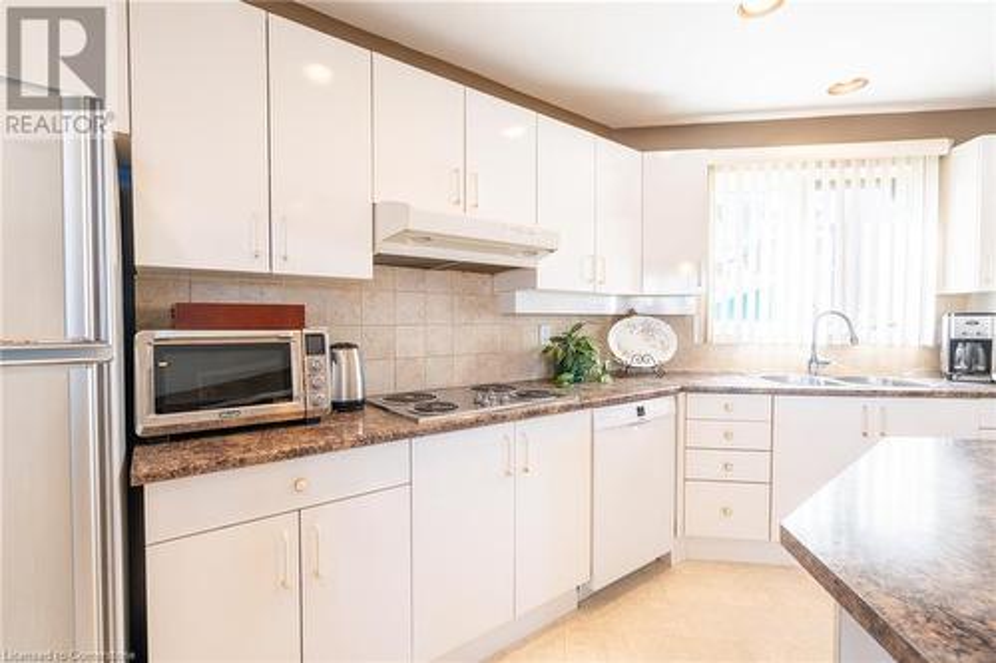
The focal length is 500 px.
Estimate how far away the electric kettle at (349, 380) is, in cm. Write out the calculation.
Opposite edges: (345, 341), (349, 410)
Actual span ≈ 25.0 cm
Apparent span = √((349 - 345)² + (410 - 341)²) = 69 px
Distance = focal length · actual span / apparent span = 500 · 25.0 / 69 = 181.2 cm
